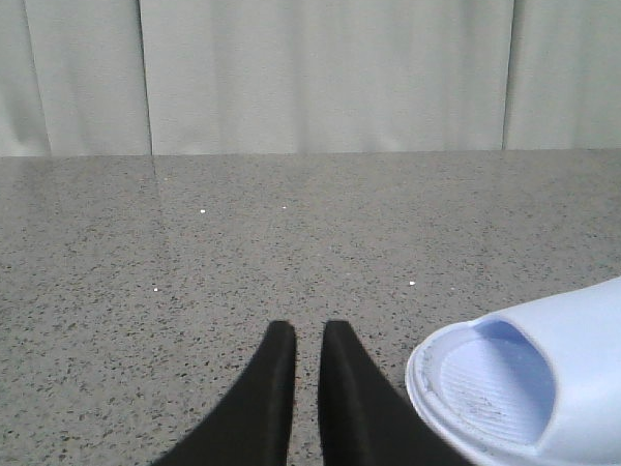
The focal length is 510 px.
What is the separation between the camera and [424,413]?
194 mm

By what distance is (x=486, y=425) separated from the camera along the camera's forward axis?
0.20 m

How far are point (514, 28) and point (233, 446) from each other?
645mm

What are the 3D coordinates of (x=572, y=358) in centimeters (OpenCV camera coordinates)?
(9.7, 4.6, 19.2)

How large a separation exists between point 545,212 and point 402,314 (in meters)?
0.22

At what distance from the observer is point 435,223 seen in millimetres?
426

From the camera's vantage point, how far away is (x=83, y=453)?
211mm

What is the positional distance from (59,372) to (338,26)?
0.49m

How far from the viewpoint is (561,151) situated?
2.082ft

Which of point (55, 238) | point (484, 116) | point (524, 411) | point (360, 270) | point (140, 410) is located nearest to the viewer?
point (524, 411)

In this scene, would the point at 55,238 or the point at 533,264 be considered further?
the point at 55,238

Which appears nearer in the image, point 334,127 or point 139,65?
point 139,65

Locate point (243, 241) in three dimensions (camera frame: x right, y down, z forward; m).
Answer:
(-0.051, 0.007, 0.391)

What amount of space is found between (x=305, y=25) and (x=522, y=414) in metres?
0.50

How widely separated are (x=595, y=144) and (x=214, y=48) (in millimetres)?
499

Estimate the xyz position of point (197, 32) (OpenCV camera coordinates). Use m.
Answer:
(-0.126, -0.223, 0.562)

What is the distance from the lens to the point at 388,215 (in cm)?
44.0

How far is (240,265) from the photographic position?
0.36 metres

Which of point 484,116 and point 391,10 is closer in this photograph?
point 391,10

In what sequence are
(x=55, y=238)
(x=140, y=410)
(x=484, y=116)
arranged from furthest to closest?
(x=484, y=116) > (x=55, y=238) > (x=140, y=410)

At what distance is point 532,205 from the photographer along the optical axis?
0.46m

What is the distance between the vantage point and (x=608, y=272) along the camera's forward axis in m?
0.35

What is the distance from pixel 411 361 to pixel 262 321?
10.0 cm
